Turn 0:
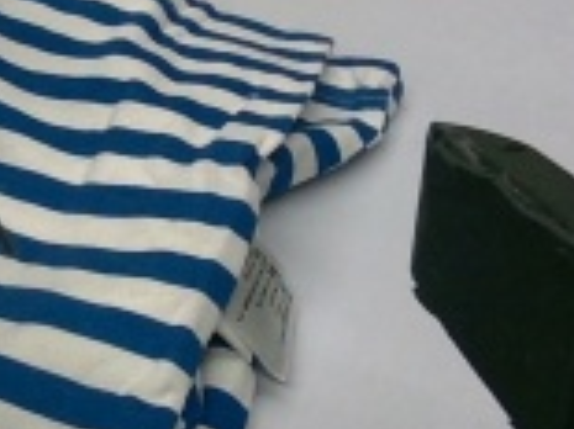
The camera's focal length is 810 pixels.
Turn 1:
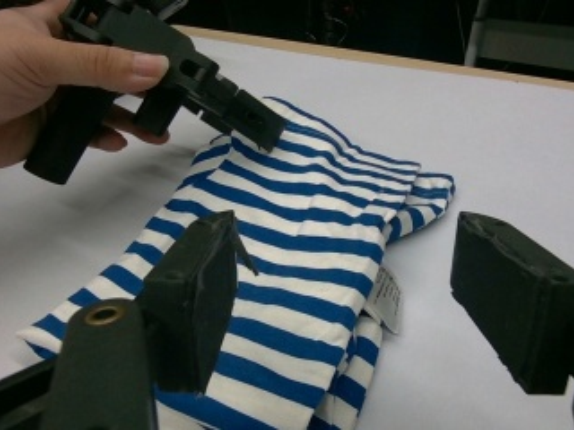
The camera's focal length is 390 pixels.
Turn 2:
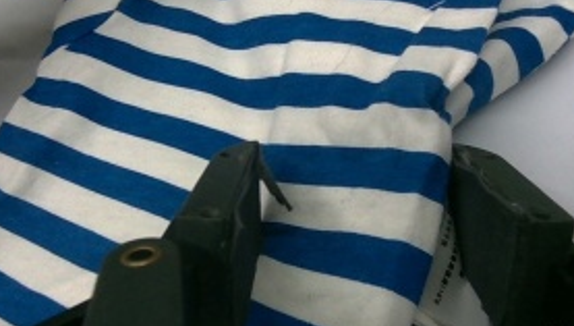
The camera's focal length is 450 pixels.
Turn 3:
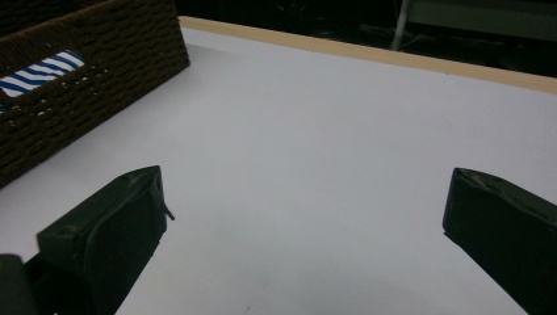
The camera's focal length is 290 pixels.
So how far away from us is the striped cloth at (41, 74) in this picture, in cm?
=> 39.3 centimeters
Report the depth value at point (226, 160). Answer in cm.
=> 30.0 centimeters
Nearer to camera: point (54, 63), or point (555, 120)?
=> point (555, 120)
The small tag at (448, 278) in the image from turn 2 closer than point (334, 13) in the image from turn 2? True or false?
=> true
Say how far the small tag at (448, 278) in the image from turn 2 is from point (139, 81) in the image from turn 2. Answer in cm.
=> 10.3 centimeters
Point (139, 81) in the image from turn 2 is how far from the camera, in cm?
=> 13.7 centimeters
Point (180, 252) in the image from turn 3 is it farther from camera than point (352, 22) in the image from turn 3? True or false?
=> false
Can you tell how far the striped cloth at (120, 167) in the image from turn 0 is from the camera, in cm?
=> 20.7 centimeters
